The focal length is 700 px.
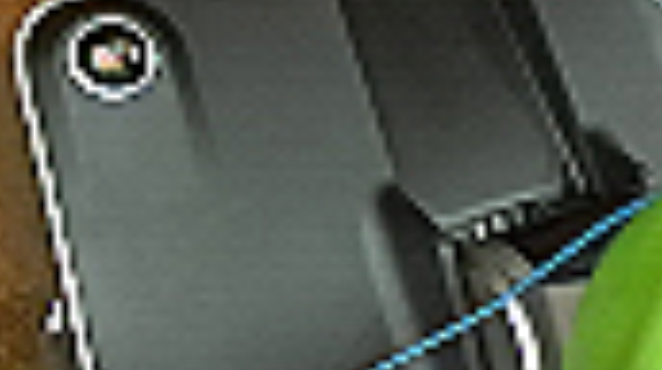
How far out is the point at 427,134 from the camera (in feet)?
1.88

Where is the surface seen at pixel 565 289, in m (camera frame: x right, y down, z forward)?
(0.136, 0.061, 0.396)

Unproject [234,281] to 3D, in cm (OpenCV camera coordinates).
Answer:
(-6.1, 6.2, 48.0)

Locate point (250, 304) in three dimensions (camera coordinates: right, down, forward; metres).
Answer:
(-0.051, 0.077, 0.479)

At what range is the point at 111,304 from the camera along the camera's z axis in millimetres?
460

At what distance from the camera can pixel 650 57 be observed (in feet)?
2.11

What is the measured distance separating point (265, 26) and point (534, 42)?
0.25 metres

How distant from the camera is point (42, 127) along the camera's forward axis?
1.523 ft

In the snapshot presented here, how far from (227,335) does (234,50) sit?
19.6cm

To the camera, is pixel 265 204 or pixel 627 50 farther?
pixel 627 50

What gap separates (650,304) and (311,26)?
45.0 cm

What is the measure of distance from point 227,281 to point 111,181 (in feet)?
0.32

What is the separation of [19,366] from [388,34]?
1.511 ft

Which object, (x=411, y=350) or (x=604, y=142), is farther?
(x=604, y=142)

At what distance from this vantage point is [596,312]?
0.12 m

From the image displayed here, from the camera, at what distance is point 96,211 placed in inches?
18.34

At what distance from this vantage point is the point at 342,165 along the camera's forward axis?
0.51m

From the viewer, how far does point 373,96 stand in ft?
1.86

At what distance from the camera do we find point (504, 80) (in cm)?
61.4

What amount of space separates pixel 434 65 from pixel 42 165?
311 mm
